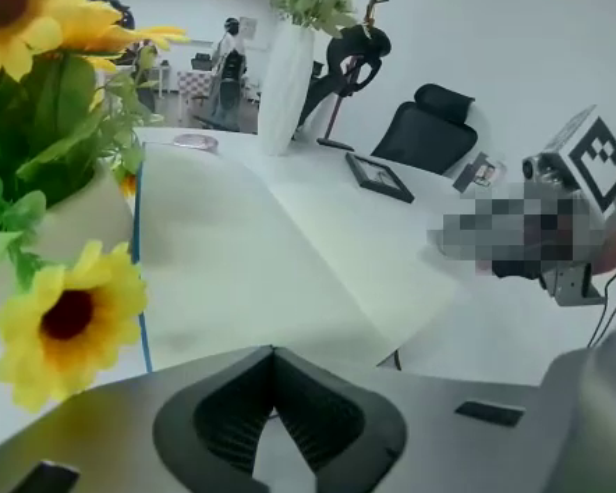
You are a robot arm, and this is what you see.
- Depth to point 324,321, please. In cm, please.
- 14.3 cm
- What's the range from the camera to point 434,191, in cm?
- 51.7 cm
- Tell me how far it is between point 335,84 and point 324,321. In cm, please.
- 45.0 cm
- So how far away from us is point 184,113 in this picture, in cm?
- 273.8 cm
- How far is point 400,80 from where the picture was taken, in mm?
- 1227 mm
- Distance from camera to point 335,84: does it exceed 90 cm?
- No
